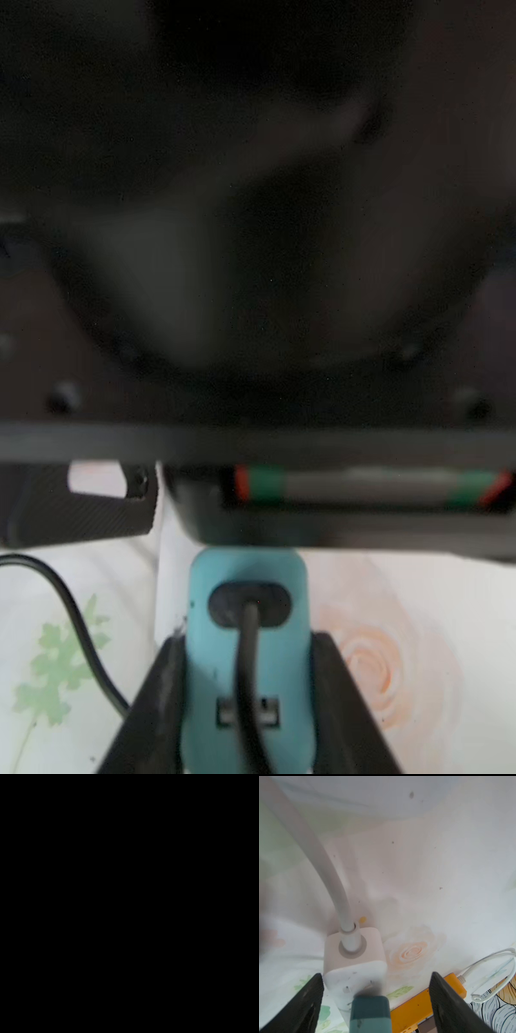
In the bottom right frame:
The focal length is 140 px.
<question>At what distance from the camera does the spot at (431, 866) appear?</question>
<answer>about 10.8 centimeters</answer>
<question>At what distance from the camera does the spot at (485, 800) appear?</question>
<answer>about 9.4 centimeters</answer>
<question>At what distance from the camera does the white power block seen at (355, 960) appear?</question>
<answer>about 8.4 centimeters</answer>
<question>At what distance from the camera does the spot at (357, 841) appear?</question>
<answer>about 7.5 centimeters</answer>
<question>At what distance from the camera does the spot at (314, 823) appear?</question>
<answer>about 6.3 centimeters</answer>
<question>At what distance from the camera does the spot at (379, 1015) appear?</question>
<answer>about 9.4 centimeters</answer>
